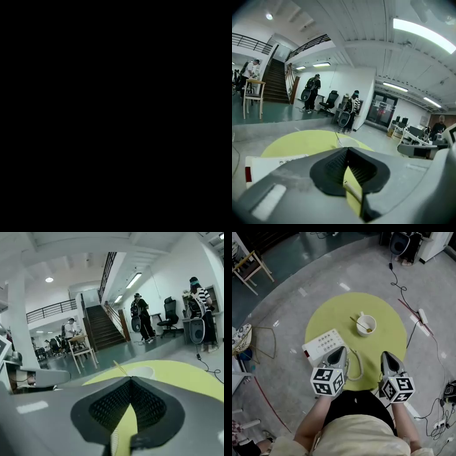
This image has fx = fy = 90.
Of the cup at x=141, y=372 and the spot at pixel x=66, y=291, the one nearer the lens is the cup at x=141, y=372.
Of the spot at pixel x=174, y=321 and the spot at pixel x=71, y=307, the one nearer the lens is the spot at pixel x=174, y=321.
Of the spot at pixel x=142, y=329 and the spot at pixel x=78, y=257, the one nearer the lens is the spot at pixel x=142, y=329.
Of the spot at pixel x=157, y=263 and the spot at pixel x=71, y=261, the one nearer the lens is the spot at pixel x=157, y=263.
In the real scene, the spot at pixel x=174, y=321 and the cup at x=141, y=372 are separated by 2.7 m, point to point.
Between the spot at pixel x=71, y=261 and the spot at pixel x=78, y=257, the distance is 0.5 m.
